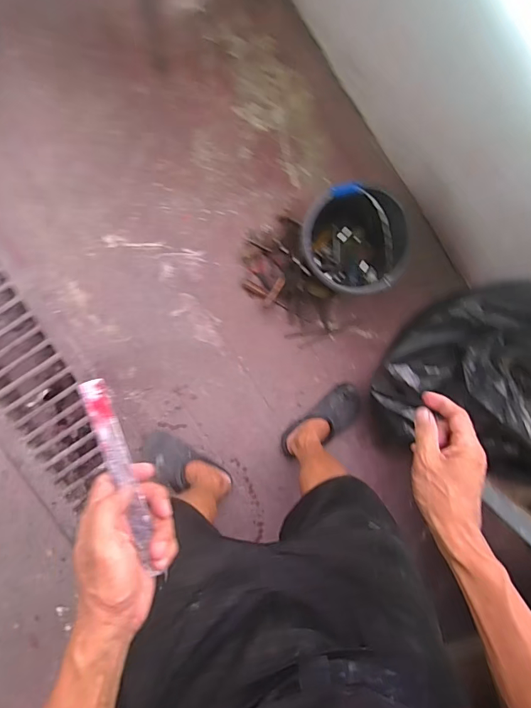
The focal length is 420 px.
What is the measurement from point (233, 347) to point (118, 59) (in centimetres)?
88.7

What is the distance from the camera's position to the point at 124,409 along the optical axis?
1.23 m

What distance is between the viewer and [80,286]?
1.20 meters

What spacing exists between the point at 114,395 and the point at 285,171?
0.82 m

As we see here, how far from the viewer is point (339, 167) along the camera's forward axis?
128.7cm

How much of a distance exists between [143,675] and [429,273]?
1.17 meters

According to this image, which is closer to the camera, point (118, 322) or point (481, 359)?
point (481, 359)

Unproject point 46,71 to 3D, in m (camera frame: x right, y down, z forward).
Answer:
(-0.622, -0.805, 1.168)

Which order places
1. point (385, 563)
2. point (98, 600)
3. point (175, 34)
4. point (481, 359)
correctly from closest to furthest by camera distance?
1. point (98, 600)
2. point (385, 563)
3. point (481, 359)
4. point (175, 34)

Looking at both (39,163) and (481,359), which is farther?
(39,163)

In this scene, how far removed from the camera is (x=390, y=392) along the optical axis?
1.04 metres

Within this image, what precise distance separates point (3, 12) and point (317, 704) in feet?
5.50

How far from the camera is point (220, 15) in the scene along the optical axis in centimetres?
112.6

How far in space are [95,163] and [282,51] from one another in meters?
0.63

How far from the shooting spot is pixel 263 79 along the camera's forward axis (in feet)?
3.94

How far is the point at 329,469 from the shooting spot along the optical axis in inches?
36.31

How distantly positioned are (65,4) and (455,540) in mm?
1604

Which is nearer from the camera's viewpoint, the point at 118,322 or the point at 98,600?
the point at 98,600

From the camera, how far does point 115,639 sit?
0.37 meters

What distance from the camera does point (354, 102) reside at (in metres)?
1.19

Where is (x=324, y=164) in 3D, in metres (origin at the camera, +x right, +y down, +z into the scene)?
(0.190, -0.604, 1.285)

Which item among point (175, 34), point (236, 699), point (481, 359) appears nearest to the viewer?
point (236, 699)

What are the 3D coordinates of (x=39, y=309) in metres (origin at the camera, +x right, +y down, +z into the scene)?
(-0.628, -0.128, 1.183)
